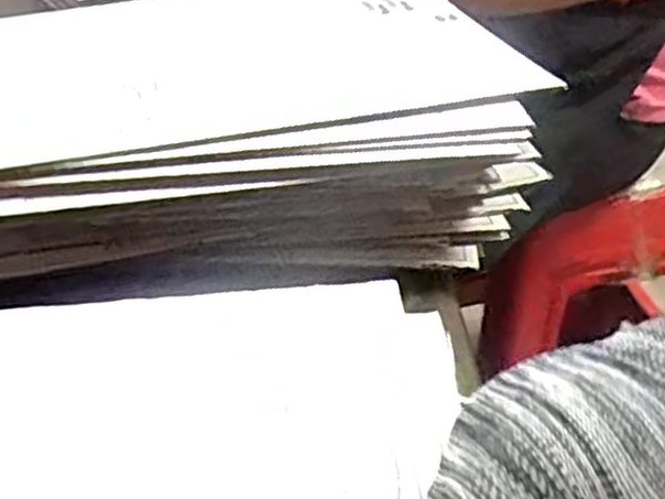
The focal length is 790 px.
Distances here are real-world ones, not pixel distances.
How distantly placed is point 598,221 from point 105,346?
0.751 meters

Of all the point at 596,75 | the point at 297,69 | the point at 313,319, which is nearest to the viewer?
the point at 313,319

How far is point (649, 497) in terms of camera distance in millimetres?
169

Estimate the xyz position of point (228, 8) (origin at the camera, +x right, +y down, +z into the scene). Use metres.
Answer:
(-0.085, -0.196, 0.632)

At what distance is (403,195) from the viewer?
1.453 feet

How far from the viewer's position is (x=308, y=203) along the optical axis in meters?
0.444

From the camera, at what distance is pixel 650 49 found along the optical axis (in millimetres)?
838

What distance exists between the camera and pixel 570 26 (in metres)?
0.796

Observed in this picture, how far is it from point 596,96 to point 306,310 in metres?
0.593

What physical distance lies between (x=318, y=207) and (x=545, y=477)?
28.7 centimetres

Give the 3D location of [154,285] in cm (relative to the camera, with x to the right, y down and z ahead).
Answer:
(-10.3, 2.1, 45.2)

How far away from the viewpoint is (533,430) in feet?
0.590

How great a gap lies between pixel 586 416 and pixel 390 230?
11.28 inches

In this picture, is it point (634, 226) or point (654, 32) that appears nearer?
point (654, 32)

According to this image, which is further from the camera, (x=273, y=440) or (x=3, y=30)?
(x=3, y=30)

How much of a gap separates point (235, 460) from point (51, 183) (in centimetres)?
20.0

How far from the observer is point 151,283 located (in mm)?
451

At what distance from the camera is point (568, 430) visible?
0.178 metres

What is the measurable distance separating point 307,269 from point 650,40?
55.3 centimetres

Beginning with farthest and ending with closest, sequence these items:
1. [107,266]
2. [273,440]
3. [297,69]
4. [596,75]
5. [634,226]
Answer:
1. [634,226]
2. [596,75]
3. [297,69]
4. [107,266]
5. [273,440]

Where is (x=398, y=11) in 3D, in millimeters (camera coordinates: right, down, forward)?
(48, -176, 588)

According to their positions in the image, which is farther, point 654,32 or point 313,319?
point 654,32

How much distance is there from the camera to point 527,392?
19.5 centimetres
